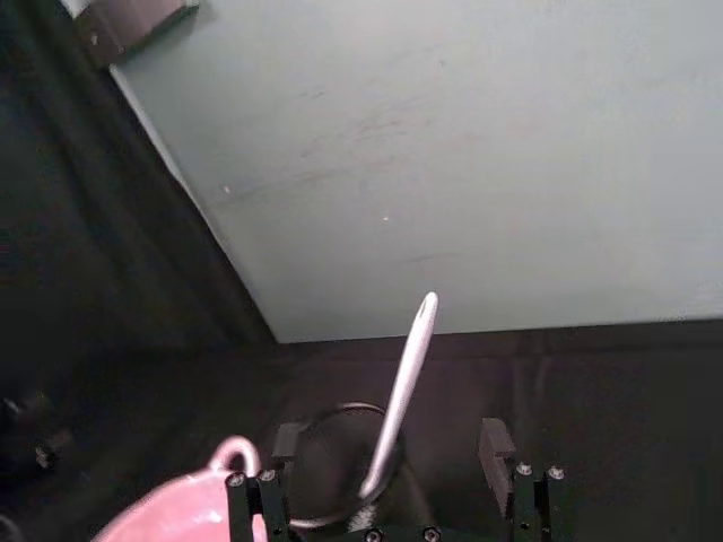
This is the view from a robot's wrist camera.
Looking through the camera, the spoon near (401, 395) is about 241 mm away.
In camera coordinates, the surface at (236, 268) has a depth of 1021 mm.
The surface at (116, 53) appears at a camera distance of 786 mm.
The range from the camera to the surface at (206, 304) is 995 mm.
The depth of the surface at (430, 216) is 758 mm.
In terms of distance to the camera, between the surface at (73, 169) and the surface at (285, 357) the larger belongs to the surface at (73, 169).
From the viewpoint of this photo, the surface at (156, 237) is 927 mm away.
